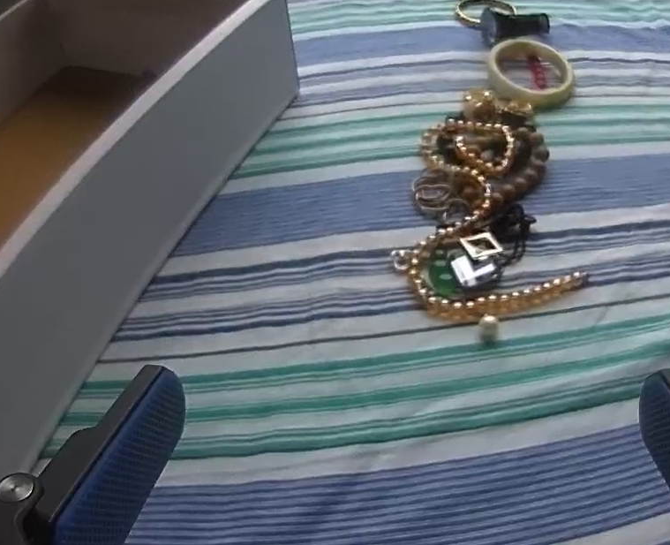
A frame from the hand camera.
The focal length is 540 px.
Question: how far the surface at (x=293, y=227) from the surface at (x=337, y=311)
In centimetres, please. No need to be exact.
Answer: ~7 cm

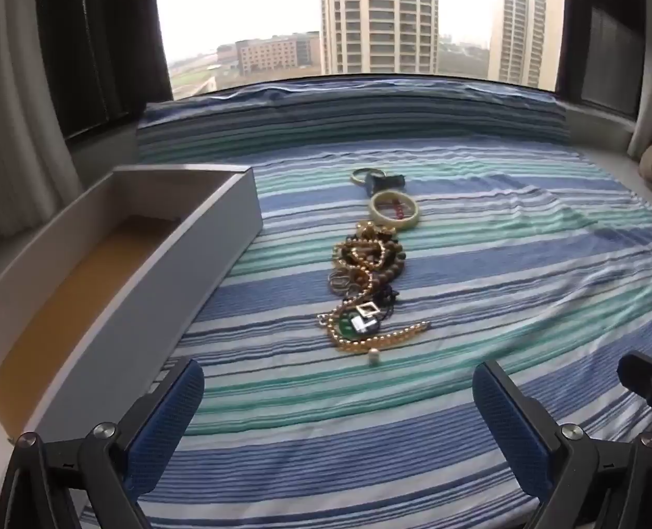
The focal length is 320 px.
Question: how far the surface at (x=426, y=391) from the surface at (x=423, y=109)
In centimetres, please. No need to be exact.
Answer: ~67 cm

